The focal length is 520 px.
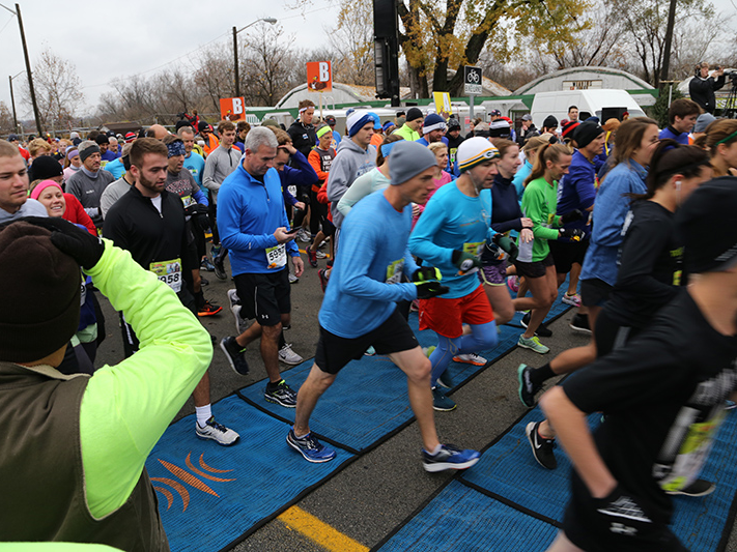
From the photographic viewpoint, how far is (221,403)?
13.9 feet

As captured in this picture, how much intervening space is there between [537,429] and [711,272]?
2.25m

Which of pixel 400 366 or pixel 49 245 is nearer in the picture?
pixel 49 245

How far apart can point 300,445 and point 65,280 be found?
2.58 metres

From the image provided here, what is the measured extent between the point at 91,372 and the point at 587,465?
268cm

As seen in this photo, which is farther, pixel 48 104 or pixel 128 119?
pixel 128 119

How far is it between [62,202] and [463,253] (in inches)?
115

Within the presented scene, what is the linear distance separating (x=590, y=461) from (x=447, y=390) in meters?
2.93

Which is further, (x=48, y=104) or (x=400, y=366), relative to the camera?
(x=48, y=104)

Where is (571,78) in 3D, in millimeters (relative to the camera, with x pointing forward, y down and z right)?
(38933, -14763, 15131)

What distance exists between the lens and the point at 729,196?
1300 mm

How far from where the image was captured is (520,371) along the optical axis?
396 centimetres

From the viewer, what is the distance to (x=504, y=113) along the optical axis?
25.4m

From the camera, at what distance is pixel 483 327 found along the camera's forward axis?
391 cm

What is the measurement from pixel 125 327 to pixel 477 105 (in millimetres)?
23296

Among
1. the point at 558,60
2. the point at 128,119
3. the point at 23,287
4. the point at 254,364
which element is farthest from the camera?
the point at 128,119

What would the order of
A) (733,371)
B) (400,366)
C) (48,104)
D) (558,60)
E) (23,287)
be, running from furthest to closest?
(558,60) → (48,104) → (400,366) → (733,371) → (23,287)

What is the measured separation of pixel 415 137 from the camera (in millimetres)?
7735

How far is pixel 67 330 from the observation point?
1167mm

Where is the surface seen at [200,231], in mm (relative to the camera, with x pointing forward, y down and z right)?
(6858, -600, -2259)

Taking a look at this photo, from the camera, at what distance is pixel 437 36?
1151 inches

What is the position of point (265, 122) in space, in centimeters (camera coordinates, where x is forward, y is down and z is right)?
(862, -258, -173)

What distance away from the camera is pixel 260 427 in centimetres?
386
